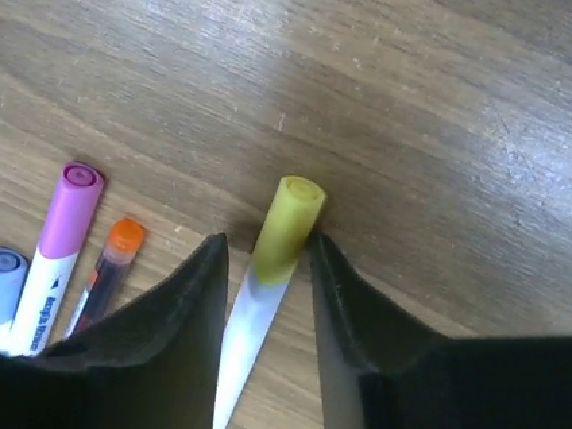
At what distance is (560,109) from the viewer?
11.7 cm

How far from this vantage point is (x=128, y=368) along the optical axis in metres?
0.060

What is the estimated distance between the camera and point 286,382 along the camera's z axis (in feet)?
0.619

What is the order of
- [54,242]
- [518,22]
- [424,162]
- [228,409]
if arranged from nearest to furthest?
[518,22] < [424,162] < [54,242] < [228,409]

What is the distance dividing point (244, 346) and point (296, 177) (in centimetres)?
5.9

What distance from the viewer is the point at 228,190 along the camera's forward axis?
0.148 metres

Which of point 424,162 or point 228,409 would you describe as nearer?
point 424,162

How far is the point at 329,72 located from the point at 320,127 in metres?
0.015

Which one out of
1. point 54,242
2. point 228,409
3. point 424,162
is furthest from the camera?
point 228,409

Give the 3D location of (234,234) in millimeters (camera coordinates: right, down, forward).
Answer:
(-15, 6, 157)

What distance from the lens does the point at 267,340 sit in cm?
17.9

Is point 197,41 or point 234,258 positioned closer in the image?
point 197,41

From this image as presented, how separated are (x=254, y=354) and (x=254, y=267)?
0.117ft

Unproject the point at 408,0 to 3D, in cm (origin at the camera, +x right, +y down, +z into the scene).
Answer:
(2.6, -4.6, 11.1)

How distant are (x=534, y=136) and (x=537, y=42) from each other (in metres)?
0.023

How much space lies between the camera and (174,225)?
0.524ft

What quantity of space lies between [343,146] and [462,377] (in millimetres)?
104

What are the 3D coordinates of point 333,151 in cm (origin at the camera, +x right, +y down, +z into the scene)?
(1.2, -1.6, 13.5)

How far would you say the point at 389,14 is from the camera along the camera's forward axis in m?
0.113

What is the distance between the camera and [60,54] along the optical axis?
0.135 m

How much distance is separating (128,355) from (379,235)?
3.49 inches

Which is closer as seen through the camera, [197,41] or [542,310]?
[197,41]

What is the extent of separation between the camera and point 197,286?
106 millimetres
